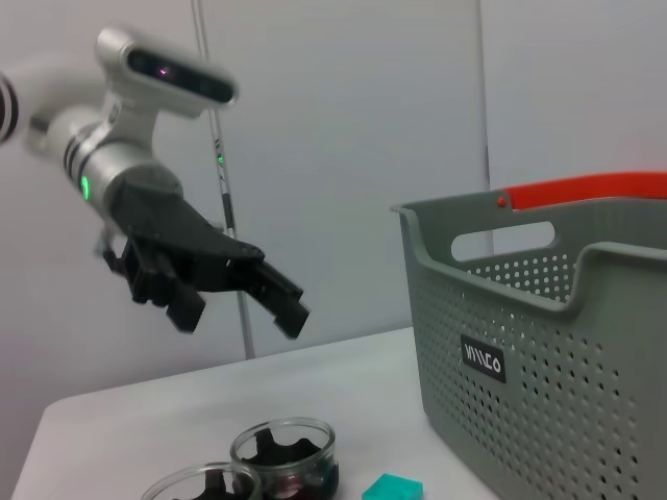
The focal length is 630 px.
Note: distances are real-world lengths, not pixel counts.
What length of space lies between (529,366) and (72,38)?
24.58 inches

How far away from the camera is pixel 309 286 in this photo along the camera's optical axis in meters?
0.84

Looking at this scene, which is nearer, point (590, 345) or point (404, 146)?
point (590, 345)

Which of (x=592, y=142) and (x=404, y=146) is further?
(x=404, y=146)

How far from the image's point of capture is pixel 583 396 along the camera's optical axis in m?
0.33

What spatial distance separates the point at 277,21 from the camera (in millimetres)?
774

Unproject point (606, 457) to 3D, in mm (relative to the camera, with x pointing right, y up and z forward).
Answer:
(137, -106, 328)

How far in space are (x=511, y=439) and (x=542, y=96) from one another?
471mm

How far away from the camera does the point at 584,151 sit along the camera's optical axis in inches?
27.49

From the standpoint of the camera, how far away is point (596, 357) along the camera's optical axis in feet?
1.04

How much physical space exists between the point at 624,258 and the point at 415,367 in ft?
1.51

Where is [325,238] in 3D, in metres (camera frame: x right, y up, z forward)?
(-0.019, 0.019, 0.837)

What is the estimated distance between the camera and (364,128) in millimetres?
824

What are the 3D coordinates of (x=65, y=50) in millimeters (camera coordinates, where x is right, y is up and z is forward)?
(-311, 229, 721)

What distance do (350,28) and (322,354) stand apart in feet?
1.36

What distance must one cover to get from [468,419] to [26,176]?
56.8 cm

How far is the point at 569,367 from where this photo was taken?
0.34 metres

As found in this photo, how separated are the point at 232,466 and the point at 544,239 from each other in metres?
0.55

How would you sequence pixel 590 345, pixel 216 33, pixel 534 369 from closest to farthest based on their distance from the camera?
1. pixel 590 345
2. pixel 534 369
3. pixel 216 33

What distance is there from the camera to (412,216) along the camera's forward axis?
20.22 inches

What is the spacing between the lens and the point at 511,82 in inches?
31.40

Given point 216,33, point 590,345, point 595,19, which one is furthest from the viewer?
point 216,33
